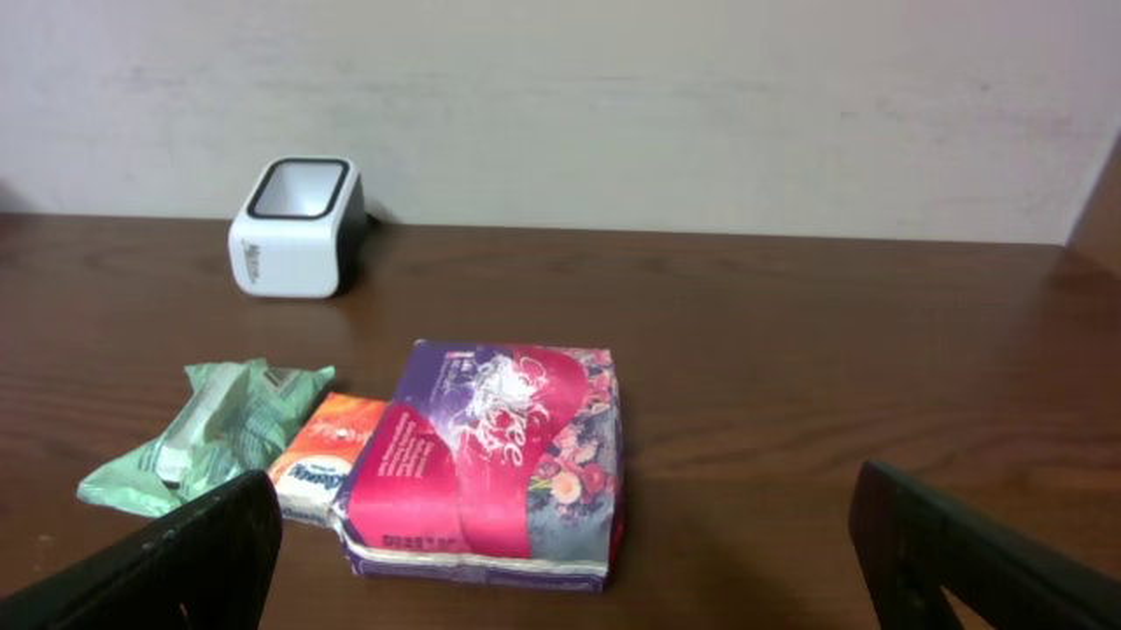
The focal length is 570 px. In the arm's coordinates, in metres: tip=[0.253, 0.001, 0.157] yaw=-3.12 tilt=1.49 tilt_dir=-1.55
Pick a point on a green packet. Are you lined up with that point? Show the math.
Green packet: at (232, 431)
Where the gripper would land if lowered vertically: below the image
Error right in the image ≈ -0.165 m
Error up in the image ≈ 0.154 m
Image right, in the arm's axes = (cos(yaw), sin(yaw)) = (cos(-3.12), sin(-3.12)) = (-1.000, -0.022)
Image up, in the arm's axes = (-sin(yaw), cos(yaw)) = (0.022, -1.000)
Move = error right · image right + error up · image up = -0.165 · (-1.000, -0.022) + 0.154 · (0.022, -1.000) = (0.168, -0.150) m
Goal = tip + move = (0.253, 0.001) + (0.168, -0.150) = (0.421, -0.149) m
Distance to move = √(0.168² + (-0.150)²) = 0.225 m
Lined up (within 0.02 m)? 0.225 ≥ 0.02, so no
